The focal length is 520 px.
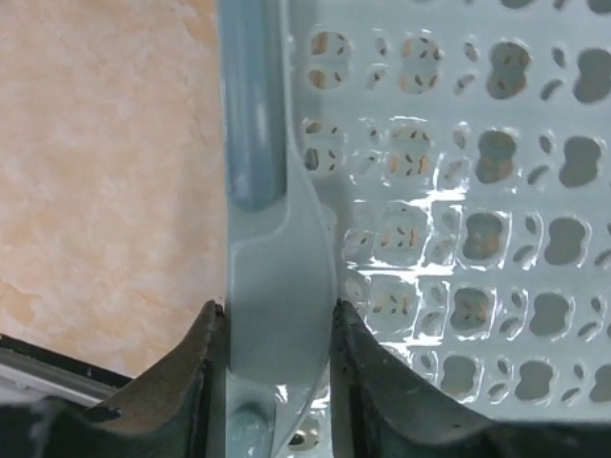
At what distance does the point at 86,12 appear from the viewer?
32.1 cm

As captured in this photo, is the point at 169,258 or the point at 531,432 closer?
the point at 531,432

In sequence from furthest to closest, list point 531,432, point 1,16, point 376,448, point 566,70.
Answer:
point 1,16 → point 566,70 → point 376,448 → point 531,432

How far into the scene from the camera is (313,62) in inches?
6.68

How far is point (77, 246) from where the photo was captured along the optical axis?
35.8cm

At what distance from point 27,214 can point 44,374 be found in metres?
0.123

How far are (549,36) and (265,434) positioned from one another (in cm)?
15.6

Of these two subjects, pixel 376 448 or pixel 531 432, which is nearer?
pixel 531 432

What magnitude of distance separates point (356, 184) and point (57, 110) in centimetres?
25.1

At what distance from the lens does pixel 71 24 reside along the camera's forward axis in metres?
0.324

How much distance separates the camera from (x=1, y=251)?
14.45 inches

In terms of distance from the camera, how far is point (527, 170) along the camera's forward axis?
0.601 ft

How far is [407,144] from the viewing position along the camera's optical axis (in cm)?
17.9

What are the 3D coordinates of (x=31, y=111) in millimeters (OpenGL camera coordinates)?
(-186, 79, -341)

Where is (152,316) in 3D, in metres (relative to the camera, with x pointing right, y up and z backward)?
(-0.110, -0.062, -0.362)

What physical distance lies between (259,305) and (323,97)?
0.243 ft

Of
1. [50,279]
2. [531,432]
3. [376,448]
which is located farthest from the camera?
[50,279]

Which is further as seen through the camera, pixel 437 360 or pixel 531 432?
pixel 437 360

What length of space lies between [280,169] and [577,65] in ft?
0.367

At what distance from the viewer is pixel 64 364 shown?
1.251 feet

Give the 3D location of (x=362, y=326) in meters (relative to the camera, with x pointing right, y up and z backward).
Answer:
(0.013, -0.023, -0.121)

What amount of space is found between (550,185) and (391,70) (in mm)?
69

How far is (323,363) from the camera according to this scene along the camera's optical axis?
0.147m
